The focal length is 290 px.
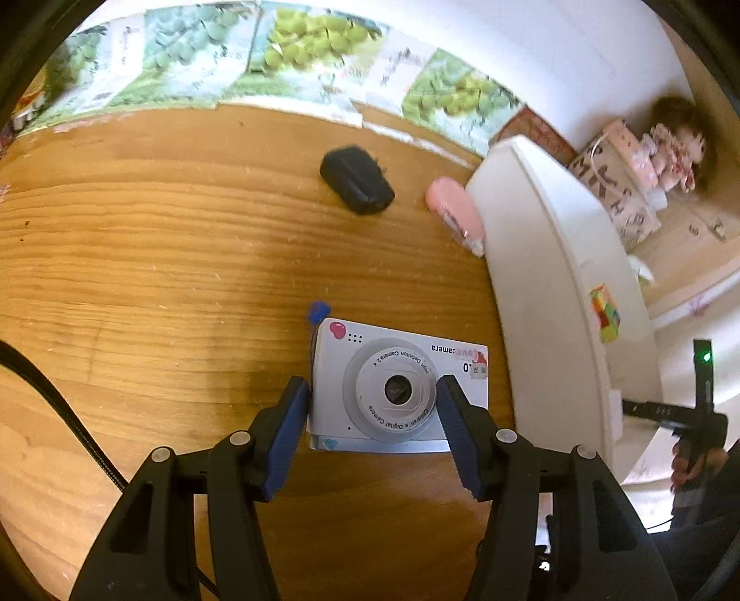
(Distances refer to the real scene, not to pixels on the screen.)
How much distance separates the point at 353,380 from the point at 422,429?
0.117 ft

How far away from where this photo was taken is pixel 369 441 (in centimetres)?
10.1

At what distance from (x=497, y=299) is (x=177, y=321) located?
230 mm

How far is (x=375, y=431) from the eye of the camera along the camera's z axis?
3.98 inches

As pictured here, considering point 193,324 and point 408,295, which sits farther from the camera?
point 408,295

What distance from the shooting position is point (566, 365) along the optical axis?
150mm

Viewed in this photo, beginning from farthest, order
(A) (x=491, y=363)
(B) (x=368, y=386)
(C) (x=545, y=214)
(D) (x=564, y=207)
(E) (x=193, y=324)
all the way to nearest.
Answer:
1. (D) (x=564, y=207)
2. (A) (x=491, y=363)
3. (C) (x=545, y=214)
4. (E) (x=193, y=324)
5. (B) (x=368, y=386)

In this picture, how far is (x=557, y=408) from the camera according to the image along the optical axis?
150 mm

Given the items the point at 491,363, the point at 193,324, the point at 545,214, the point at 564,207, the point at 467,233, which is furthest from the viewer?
the point at 564,207

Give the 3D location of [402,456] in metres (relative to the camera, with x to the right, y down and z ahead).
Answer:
(0.018, 0.086, 0.150)

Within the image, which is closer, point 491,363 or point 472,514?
point 472,514

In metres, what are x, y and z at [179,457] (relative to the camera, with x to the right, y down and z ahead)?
(-0.058, 0.045, 0.063)

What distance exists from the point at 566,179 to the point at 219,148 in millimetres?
366

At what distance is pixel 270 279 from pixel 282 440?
0.105m

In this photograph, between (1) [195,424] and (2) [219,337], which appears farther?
(2) [219,337]

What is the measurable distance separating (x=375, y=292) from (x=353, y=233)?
0.046 metres

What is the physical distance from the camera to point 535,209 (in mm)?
181

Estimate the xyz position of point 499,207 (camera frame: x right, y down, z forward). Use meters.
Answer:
(0.113, -0.089, 0.220)

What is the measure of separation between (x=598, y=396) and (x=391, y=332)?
0.133 metres

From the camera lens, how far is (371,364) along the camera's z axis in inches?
4.21

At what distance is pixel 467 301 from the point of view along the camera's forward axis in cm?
21.5

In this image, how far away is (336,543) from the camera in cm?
11.6

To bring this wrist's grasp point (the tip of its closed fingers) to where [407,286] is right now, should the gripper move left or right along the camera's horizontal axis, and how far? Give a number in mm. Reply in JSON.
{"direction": "right", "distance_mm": 26}

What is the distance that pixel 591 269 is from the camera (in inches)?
12.44

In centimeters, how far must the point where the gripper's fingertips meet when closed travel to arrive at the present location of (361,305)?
5.9

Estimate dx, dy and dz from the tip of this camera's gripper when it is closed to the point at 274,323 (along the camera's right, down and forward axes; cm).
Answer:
(-5.3, -2.7, 1.9)

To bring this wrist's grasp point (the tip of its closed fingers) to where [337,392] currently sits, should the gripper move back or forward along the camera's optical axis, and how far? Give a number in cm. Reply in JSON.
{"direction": "back", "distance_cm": 2.8}
